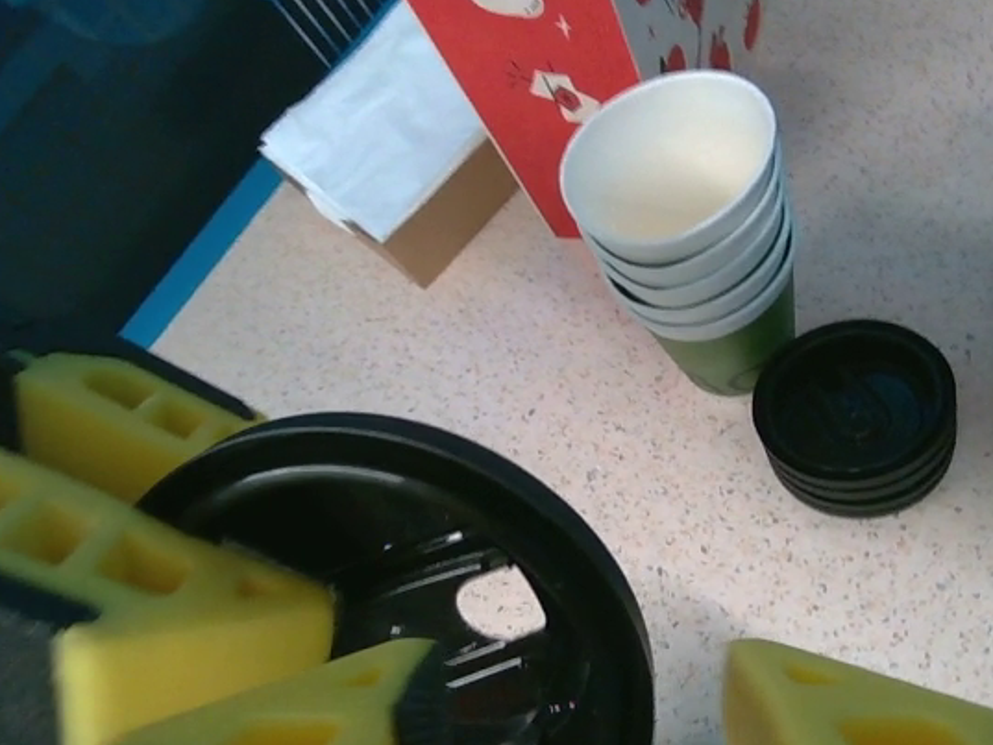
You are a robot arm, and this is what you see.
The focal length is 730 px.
From the camera's view, which of left or right makes the statement 'the top lid at pixel (853, 402) lies to the ___ of the round black plastic lid at pixel (389, 509)' untrue?
left
Someone says the round black plastic lid at pixel (389, 509) is farther from the camera than the top lid at pixel (853, 402). Are they right?
no
If someone wants the gripper to touch the top lid at pixel (853, 402), which way, right or left, should they move it in the camera's view?
right
Flicking between left and right images of a stereo camera here, which would appear to jump more: the round black plastic lid at pixel (389, 509) or the top lid at pixel (853, 402)?
the round black plastic lid
